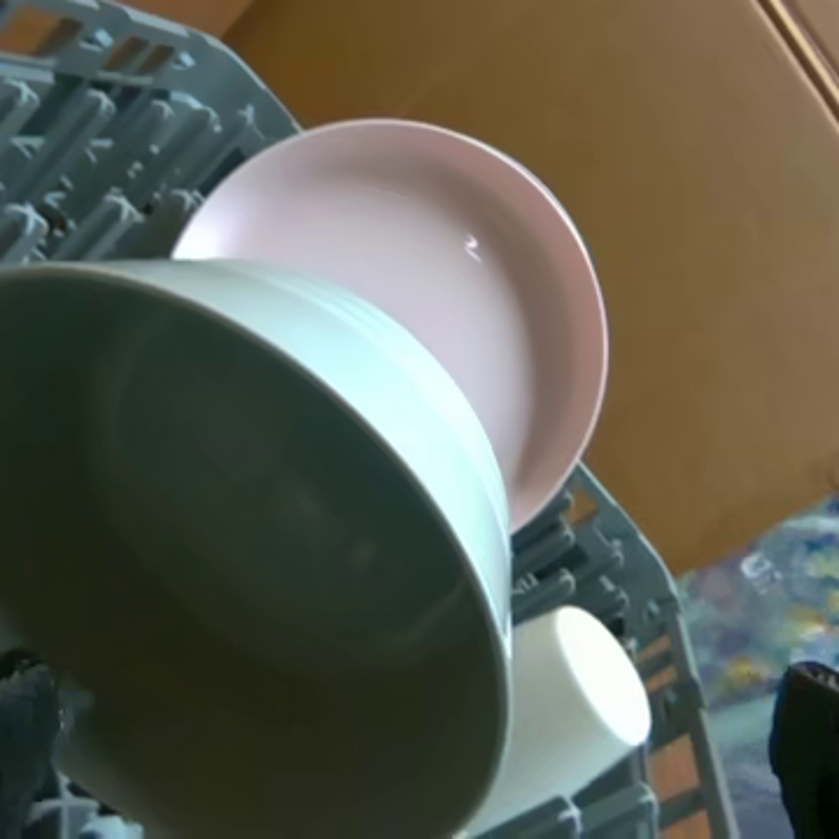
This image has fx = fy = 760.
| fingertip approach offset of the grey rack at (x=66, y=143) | 336 millimeters |
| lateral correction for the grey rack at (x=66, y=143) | left |
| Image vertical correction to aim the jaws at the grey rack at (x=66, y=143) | up |
